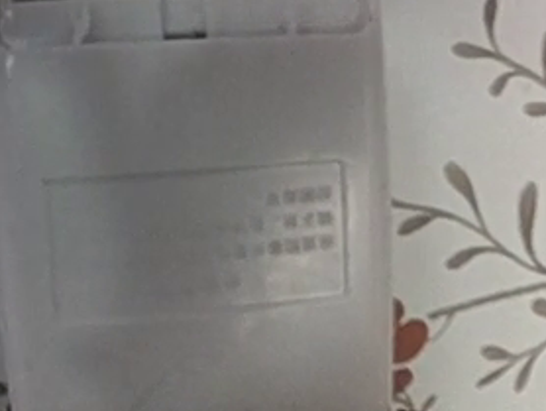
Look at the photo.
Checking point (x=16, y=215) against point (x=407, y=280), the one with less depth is point (x=16, y=215).
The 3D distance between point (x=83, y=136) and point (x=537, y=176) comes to 77 millimeters.
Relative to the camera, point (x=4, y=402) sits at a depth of 98 millimeters.
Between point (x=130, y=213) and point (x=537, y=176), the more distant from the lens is point (x=537, y=176).
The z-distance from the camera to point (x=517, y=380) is 116 millimeters.
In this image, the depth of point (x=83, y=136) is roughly 80 millimeters.
